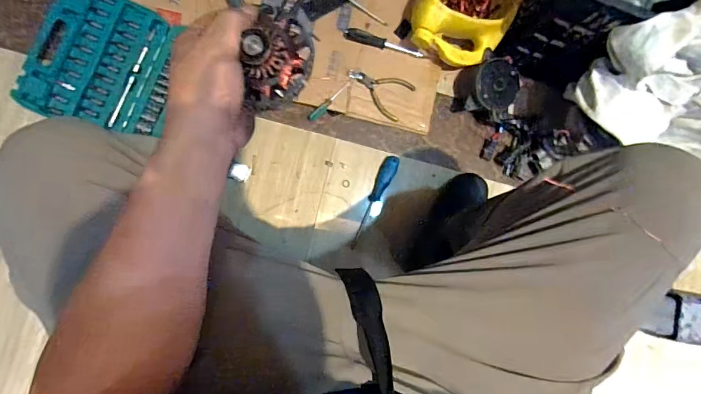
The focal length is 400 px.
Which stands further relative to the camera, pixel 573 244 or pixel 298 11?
pixel 298 11

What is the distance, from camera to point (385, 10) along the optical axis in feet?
2.673

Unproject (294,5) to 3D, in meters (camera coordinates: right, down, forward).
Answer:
(-0.112, -0.382, 0.794)

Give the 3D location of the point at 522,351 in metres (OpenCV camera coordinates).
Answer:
(0.171, 0.154, 0.396)

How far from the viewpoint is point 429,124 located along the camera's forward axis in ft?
2.691

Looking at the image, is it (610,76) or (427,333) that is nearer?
(427,333)

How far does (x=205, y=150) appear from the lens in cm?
29.2

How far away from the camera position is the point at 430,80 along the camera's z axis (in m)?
0.811

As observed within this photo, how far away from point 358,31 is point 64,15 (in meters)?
0.540

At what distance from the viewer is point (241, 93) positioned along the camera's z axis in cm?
29.9

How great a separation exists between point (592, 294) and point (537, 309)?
0.051m

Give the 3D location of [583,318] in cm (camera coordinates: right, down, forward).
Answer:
(21.6, 11.3, 36.9)

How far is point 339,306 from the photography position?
1.271 ft

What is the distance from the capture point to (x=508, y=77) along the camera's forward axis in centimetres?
77.3

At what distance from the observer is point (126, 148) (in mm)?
357

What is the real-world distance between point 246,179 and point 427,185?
35.4 cm

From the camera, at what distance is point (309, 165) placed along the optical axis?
0.786m

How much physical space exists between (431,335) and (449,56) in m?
0.573

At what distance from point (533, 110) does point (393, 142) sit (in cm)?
31.0

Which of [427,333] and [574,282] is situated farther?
[427,333]

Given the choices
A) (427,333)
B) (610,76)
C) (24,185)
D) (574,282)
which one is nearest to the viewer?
(24,185)

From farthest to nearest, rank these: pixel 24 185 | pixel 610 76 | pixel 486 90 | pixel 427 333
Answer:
pixel 486 90 → pixel 610 76 → pixel 427 333 → pixel 24 185

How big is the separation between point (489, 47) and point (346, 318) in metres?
0.629
